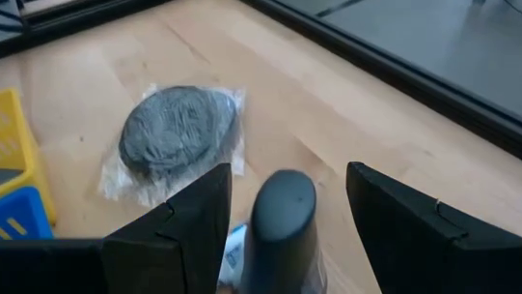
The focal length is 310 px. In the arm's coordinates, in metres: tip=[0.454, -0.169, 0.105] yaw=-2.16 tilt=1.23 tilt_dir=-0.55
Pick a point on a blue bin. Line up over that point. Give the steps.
Blue bin: pixel (11, 220)
Spot straight below the gripper: (296, 291)
Error right in the picture ≈ -0.150 m
Error up in the picture ≈ 0.021 m
Picture right, in the arm's axes = (cos(yaw), sin(yaw)) = (cos(-2.16), sin(-2.16)) = (-0.556, -0.831)
Picture up, in the arm's axes = (-sin(yaw), cos(yaw)) = (0.831, -0.556)
Move = error right × picture right + error up × picture up = -0.150 × (-0.556, -0.831) + 0.021 × (0.831, -0.556) = (0.101, 0.113) m
Target = tip + move = (0.454, -0.169) + (0.101, 0.113) = (0.555, -0.056) m
Length of the move = √(0.101² + 0.113²) = 0.152 m
Lined up before the move (within 0.02 m)? 0.152 ≥ 0.02, so no
